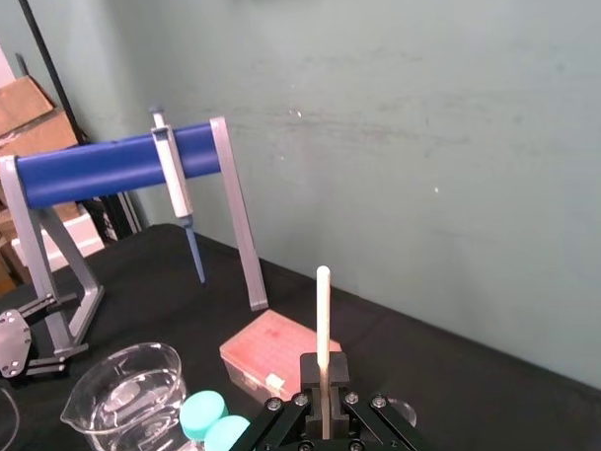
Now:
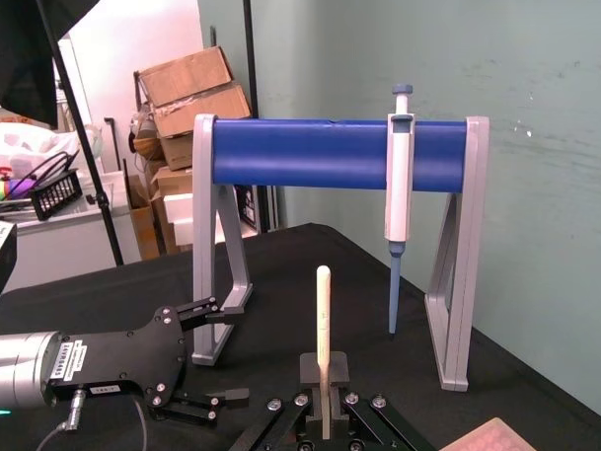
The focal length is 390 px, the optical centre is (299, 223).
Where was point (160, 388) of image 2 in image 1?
[14, 364]
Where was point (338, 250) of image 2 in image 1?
[180, 240]
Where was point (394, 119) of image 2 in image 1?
[155, 132]
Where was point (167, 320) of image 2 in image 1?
[11, 319]
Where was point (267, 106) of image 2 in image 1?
[99, 126]
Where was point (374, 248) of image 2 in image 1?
[228, 232]
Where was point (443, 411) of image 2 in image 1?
hidden
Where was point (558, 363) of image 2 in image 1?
[367, 277]
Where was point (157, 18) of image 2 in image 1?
out of view
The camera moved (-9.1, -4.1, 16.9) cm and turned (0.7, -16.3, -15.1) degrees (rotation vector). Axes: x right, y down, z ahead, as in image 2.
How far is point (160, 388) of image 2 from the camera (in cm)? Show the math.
Same point in image 1: (14, 364)
Lens distortion: small
With the camera's turn undone = (14, 364) rotated by (-0.7, 16.3, 15.1) degrees = (135, 293)
Disparity in y = 293 - 388 = -95 px
Pixels from centre = 293 - 223 = 70 px
Depth = (focal length · move down - pixels from centre · move ahead) / disparity = (390 · (-4.1) - 70 · 16.9) / (-95) = (-1599 - 1183) / (-95) = -2782 / (-95) = 29.3 cm
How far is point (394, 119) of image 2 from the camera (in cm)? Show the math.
Same point in image 1: (155, 132)
Lens distortion: small
With the camera's turn undone = (155, 132) rotated by (-0.7, 16.3, 15.1) degrees = (297, 123)
Disparity in x = 297 - 394 = -97 px
Pixels from centre = 297 - 299 = -2 px
Depth = (focal length · move right - pixels from centre · move ahead) / disparity = (390 · (-9.1) - (-2) · 16.9) / (-97) = (-3549 - (-33.8)) / (-97) = -3515.2 / (-97) = 36.2 cm
